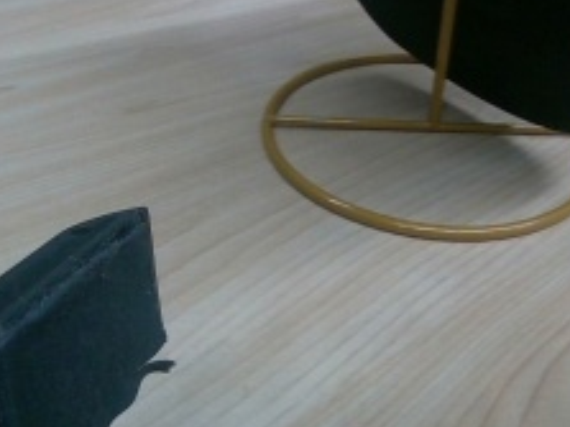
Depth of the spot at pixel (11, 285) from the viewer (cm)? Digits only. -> 7.2
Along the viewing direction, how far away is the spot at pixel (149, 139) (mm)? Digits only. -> 260
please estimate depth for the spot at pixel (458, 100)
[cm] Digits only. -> 28.4
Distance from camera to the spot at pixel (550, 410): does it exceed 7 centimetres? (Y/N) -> Y
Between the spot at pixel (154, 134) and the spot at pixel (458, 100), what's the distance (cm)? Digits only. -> 15.3
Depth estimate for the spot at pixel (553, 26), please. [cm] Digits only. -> 18.6
